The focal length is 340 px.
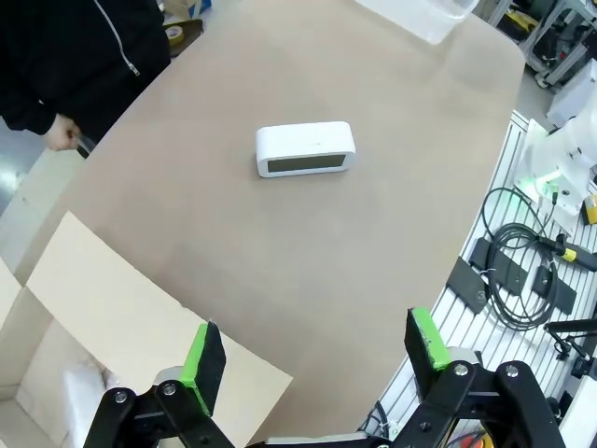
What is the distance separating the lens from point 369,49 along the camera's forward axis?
0.572 m

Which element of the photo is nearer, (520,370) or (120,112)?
(520,370)

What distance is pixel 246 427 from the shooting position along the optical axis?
0.316 m

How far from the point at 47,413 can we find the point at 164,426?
533 mm

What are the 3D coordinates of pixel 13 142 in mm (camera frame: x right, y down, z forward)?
(-1680, -500, 1446)

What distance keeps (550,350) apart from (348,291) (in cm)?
57.6

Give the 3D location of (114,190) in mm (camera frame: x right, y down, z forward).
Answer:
(-290, -57, 481)

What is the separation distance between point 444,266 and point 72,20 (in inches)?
28.77

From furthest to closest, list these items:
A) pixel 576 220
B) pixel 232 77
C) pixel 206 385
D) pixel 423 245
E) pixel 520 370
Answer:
pixel 576 220 → pixel 232 77 → pixel 423 245 → pixel 206 385 → pixel 520 370

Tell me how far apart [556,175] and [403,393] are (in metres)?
0.585

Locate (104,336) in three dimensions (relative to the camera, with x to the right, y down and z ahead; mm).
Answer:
(-221, 126, 330)

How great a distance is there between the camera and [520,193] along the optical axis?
68.0cm

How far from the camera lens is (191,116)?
519 millimetres

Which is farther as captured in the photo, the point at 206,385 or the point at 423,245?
the point at 423,245

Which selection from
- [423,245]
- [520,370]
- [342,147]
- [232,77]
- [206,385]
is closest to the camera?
[520,370]

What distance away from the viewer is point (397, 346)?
1.474ft

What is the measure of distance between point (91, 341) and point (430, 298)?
460 mm

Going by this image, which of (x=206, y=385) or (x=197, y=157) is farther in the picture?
(x=197, y=157)

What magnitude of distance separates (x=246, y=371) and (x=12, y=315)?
0.340m

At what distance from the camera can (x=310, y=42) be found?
22.41 inches

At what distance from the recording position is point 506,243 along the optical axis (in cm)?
63.9

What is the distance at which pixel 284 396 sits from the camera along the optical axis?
425 millimetres

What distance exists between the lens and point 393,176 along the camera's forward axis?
0.510m
